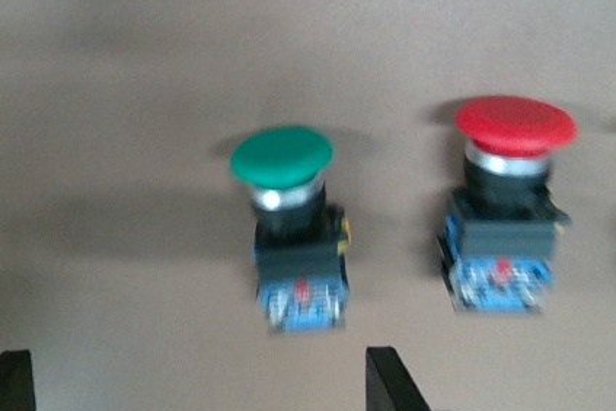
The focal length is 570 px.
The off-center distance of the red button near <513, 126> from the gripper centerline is 10.1 cm right.
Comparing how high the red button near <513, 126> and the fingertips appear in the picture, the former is higher.
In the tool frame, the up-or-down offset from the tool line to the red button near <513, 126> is 6.6 cm up.
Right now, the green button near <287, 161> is 7.2 cm from the gripper tips.
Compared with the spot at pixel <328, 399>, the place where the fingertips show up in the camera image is higher.
